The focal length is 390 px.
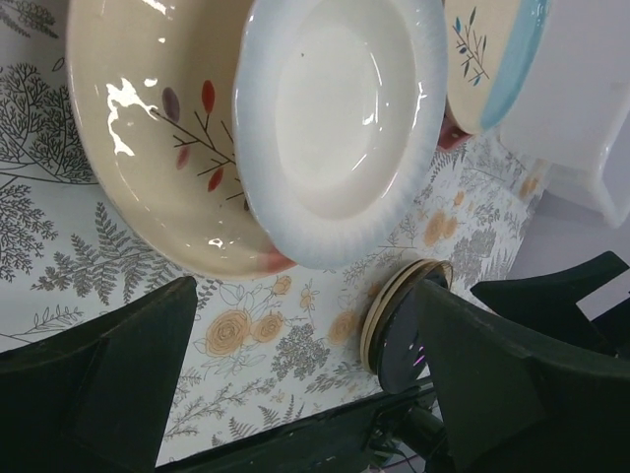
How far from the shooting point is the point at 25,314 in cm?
19.5

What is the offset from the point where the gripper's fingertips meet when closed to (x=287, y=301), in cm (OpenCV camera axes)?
(-1.5, 3.4, 18.2)

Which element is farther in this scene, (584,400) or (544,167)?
(544,167)

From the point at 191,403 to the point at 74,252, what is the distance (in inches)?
6.13

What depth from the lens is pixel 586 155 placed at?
0.40 meters

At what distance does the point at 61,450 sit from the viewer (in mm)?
71

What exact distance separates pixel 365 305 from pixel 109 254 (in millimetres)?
279

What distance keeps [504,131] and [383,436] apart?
46.0 centimetres

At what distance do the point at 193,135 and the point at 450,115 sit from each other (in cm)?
23.4

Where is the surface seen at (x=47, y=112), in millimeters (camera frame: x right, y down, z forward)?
(-118, -58, 173)

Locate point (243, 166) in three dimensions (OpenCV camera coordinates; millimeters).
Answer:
(-27, -31, 163)

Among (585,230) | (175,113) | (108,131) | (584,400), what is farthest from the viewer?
(585,230)

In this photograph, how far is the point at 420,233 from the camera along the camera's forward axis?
44.9cm

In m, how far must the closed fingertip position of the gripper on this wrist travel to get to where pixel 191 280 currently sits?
0.04

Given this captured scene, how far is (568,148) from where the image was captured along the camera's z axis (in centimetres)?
41.7

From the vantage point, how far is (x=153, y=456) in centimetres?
11.0

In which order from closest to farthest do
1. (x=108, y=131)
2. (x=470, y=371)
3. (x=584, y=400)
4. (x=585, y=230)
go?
(x=584, y=400), (x=470, y=371), (x=108, y=131), (x=585, y=230)

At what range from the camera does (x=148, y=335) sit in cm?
10.5

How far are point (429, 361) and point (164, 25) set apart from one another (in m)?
0.17

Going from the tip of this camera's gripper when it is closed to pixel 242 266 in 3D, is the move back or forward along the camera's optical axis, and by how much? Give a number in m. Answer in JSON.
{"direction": "forward", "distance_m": 0.078}

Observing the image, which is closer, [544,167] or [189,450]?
[189,450]

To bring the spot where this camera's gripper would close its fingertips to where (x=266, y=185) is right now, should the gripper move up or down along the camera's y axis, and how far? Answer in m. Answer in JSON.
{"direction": "up", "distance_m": 0.043}

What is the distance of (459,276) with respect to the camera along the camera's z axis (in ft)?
1.90

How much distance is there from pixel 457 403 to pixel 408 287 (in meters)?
0.30

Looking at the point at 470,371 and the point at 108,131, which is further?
the point at 108,131

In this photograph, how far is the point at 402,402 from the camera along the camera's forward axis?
584 millimetres

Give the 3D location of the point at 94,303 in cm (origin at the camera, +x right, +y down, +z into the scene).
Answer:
(-12.1, 3.6, 21.8)
